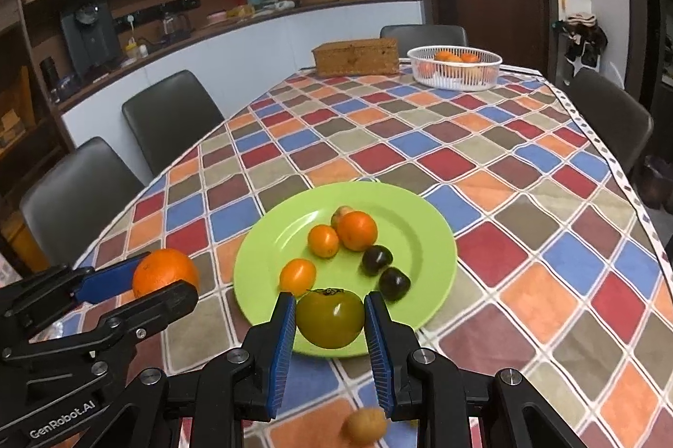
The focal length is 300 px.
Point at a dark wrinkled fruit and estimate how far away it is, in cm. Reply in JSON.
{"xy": [377, 256], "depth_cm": 26.5}
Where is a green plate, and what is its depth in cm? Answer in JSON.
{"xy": [417, 237], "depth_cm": 29.1}
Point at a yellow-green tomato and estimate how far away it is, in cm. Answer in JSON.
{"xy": [329, 315], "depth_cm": 11.0}
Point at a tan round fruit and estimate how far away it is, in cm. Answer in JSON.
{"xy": [367, 423], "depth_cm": 16.0}
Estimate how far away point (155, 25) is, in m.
1.172
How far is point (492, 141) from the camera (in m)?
0.430
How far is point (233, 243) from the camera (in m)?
0.348
